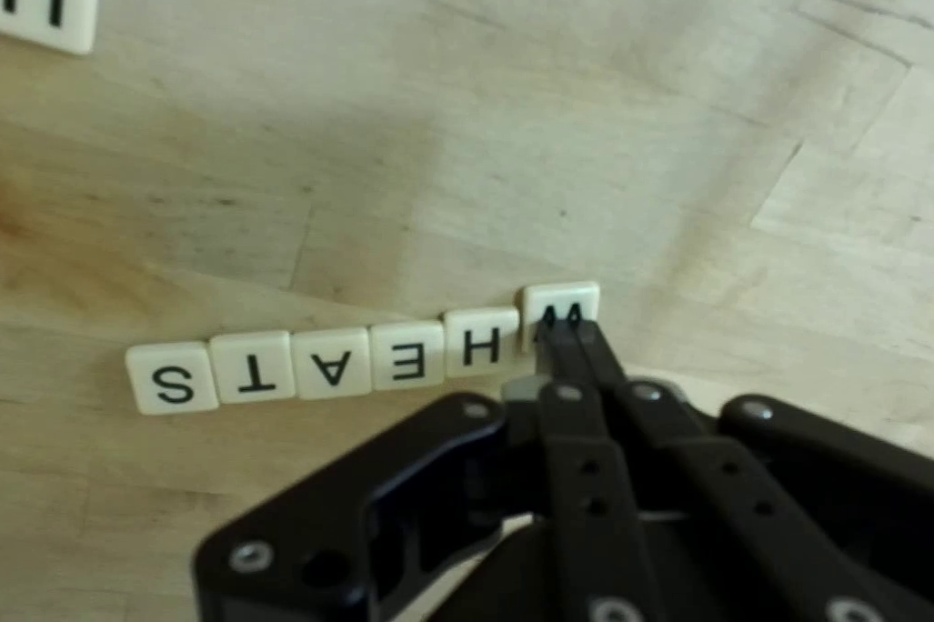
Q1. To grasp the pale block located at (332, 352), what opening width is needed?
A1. 0.7 inches

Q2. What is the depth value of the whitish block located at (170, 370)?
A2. 6.2 inches

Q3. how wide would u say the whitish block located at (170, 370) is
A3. 0.7 inches

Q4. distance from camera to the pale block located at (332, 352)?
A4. 6.4 inches

